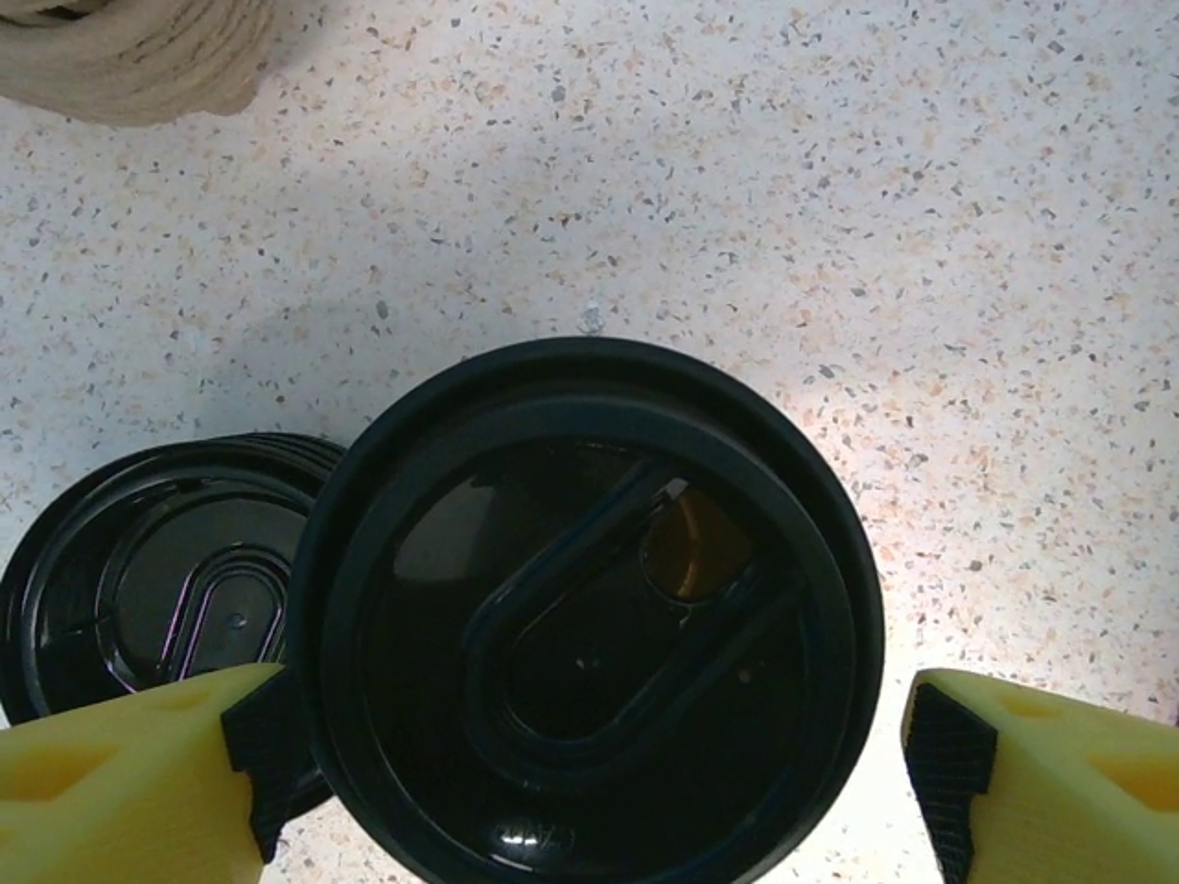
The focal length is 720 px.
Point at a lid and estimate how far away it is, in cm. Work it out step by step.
Position in the image: (586, 590)
Edge pixels: (292, 609), (879, 612)
Span in the image = √((879 − 292)² + (612 − 609)²) = 587 px
Real span ≈ 8.2 cm
Distance = focal length × real span / span in the image = 720 × 8.2 / 587 = 10.1 cm
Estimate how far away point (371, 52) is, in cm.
22.0
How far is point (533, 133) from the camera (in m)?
0.219
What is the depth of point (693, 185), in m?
0.219
